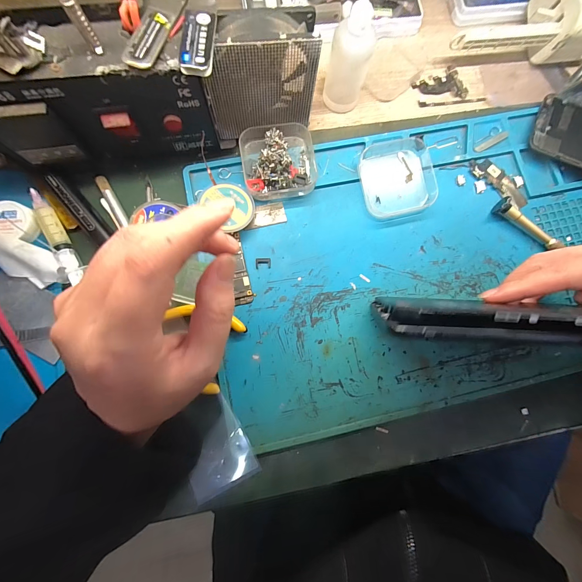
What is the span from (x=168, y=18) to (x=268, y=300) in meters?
0.195

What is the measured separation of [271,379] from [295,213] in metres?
0.143

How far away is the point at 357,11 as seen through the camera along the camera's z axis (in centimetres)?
20.2

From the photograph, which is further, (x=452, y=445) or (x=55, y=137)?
(x=452, y=445)

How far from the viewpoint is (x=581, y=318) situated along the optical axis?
156mm

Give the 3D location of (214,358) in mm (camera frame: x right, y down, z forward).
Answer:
(-41, 36, 149)

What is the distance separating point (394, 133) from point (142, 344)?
0.899ft

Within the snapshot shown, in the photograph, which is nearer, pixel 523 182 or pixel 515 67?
pixel 523 182

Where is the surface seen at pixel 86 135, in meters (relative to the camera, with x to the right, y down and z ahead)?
(-0.151, -0.114, 0.208)

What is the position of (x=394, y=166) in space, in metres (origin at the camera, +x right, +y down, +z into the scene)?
(0.095, -0.114, 0.255)

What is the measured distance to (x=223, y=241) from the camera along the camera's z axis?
0.149 meters

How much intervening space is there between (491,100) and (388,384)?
0.298 meters

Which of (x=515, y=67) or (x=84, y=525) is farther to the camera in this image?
(x=515, y=67)

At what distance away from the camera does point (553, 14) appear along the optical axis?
0.849 ft

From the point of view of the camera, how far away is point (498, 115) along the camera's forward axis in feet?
0.885

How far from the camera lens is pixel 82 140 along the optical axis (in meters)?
0.212

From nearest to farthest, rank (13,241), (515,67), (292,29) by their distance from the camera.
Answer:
(292,29) < (13,241) < (515,67)

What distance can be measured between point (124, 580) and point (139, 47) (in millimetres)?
1245

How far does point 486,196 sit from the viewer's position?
0.850 ft

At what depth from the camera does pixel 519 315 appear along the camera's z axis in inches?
6.36

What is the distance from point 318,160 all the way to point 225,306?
0.182 metres

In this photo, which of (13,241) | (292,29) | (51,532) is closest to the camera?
(51,532)

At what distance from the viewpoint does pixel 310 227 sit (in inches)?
9.73
